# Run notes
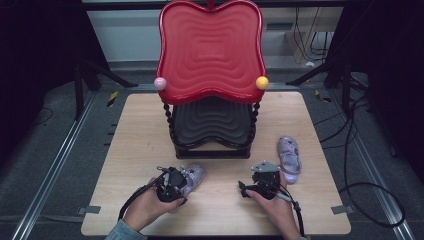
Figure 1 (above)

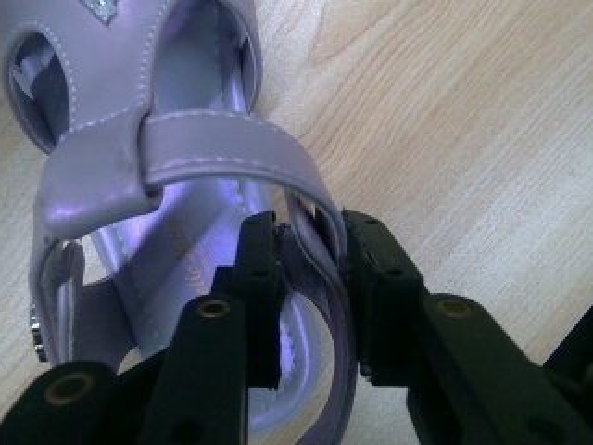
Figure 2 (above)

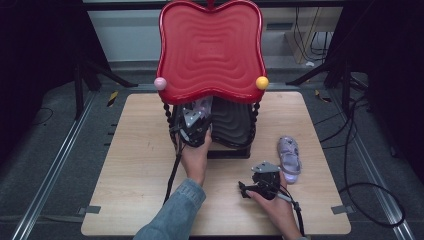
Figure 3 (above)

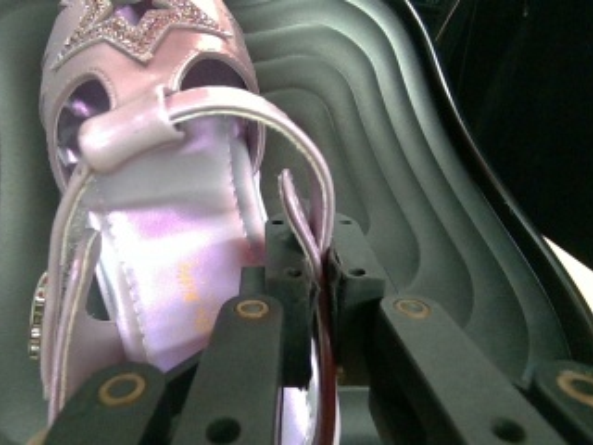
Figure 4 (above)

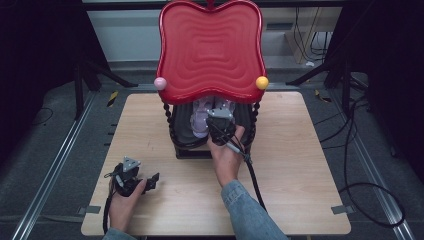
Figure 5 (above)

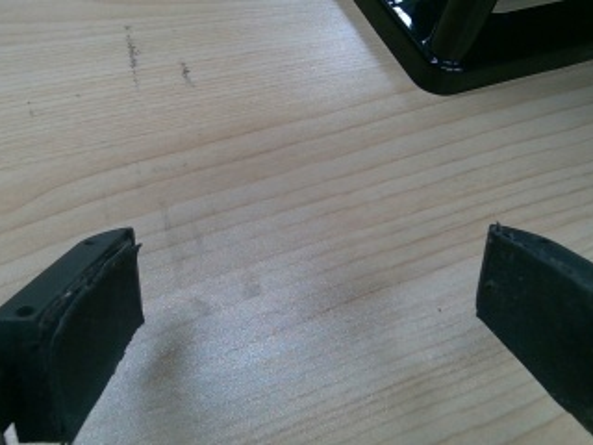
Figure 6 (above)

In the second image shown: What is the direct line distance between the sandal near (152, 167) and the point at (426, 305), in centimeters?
About 5.2 cm
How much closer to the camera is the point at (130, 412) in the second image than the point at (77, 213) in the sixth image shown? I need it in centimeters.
7.2 cm
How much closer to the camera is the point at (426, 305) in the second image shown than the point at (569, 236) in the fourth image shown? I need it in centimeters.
123.5 cm
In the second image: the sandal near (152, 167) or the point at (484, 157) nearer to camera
The sandal near (152, 167)
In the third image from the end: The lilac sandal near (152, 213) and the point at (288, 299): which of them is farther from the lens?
The lilac sandal near (152, 213)
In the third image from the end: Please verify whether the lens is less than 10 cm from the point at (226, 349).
Yes
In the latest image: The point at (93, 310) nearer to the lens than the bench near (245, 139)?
Yes
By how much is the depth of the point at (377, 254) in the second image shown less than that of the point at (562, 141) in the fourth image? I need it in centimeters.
122.7 cm
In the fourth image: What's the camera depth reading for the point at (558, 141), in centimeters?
About 132.1 cm
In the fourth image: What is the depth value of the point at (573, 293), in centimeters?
About 18.5 cm
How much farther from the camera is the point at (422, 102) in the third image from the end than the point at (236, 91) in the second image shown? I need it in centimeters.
10.3 cm
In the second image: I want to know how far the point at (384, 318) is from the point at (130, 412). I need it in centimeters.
About 4.7 cm
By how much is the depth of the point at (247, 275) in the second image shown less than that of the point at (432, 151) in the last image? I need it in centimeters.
8.5 cm
